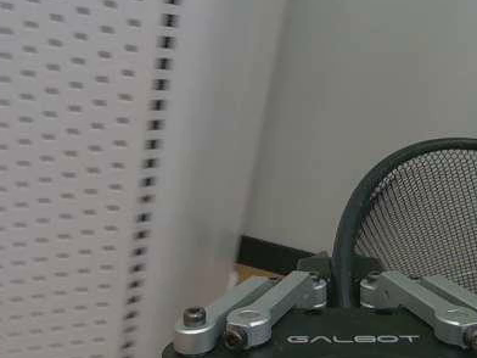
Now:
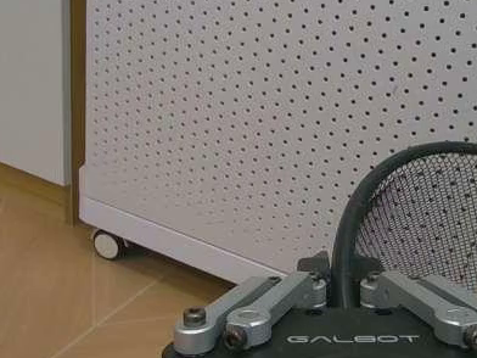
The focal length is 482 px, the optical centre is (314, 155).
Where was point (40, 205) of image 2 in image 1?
out of view
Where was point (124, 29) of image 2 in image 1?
out of view
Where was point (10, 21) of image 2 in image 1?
out of view
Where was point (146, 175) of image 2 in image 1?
out of view
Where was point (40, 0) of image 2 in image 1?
out of view
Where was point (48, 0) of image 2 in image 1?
out of view
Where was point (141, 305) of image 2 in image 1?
out of view
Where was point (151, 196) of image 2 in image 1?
out of view
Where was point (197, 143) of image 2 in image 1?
out of view
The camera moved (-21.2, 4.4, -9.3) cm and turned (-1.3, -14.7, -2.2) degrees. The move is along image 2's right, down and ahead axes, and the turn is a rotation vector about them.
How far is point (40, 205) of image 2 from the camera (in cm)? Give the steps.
In image 1: out of view, so can't triangulate
Depth ≈ 82.9 cm
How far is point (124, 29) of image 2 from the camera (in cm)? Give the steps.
In image 1: out of view, so can't triangulate
Depth ≈ 58.9 cm
